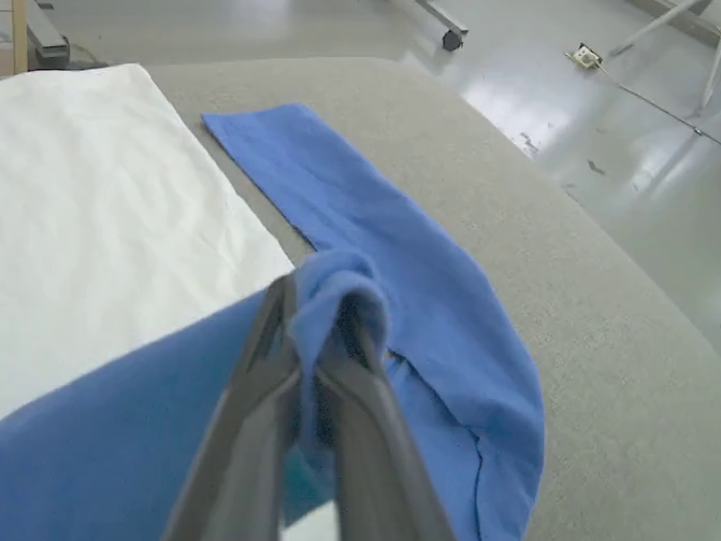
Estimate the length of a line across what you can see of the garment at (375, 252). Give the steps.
Physical size ≈ 31.5 cm
Edge pixels: (289, 104), (529, 513)
Size in the image = √((529 − 289)² + (513 − 104)²) = 474 px
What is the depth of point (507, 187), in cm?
47.5
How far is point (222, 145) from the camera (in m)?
0.37
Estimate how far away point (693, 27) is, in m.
2.84
